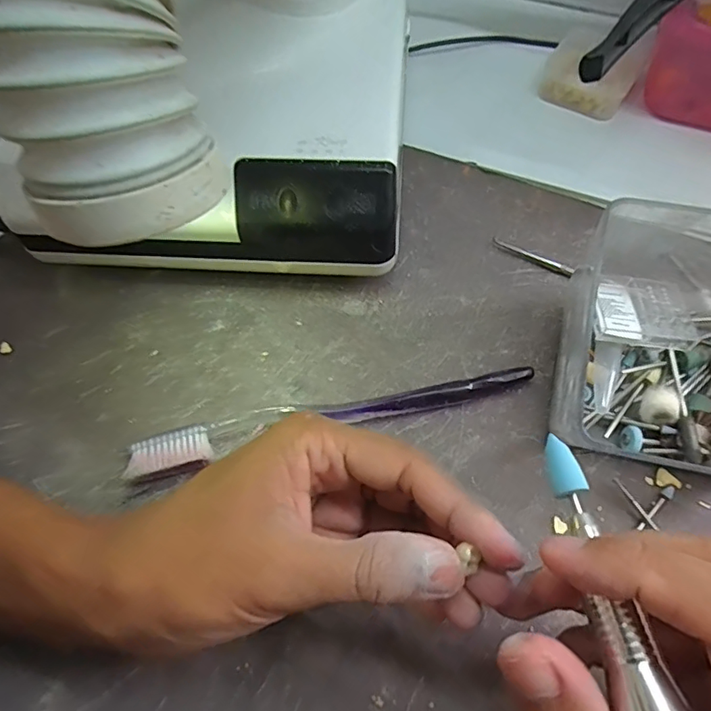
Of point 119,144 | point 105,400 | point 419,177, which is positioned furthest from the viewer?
point 419,177

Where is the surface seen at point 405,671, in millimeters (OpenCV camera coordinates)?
(19, 122, 196)

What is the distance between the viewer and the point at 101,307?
0.27 metres

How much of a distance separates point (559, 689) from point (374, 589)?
5.2 cm

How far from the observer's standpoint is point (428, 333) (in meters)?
0.26

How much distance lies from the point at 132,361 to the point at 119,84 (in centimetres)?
15.6

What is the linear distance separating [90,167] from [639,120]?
33.5 centimetres

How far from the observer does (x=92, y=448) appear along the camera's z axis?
0.782 ft

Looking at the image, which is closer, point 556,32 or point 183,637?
point 183,637

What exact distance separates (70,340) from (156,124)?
0.16 metres

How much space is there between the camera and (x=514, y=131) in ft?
1.08

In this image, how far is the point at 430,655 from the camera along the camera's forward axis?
0.646ft

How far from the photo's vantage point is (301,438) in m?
0.18

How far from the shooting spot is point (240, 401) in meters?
0.24

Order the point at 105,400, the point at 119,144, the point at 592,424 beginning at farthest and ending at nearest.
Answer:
1. the point at 105,400
2. the point at 592,424
3. the point at 119,144

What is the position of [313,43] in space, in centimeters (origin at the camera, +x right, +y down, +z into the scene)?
(-2.2, -16.3, 26.4)

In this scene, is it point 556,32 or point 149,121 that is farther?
point 556,32

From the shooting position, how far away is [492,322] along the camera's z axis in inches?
10.28

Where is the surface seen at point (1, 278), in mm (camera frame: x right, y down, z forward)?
(-196, -43, 279)

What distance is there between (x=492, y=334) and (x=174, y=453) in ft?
0.54

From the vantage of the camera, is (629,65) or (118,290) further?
(629,65)

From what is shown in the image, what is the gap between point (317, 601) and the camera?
148mm

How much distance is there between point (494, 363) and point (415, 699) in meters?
0.15
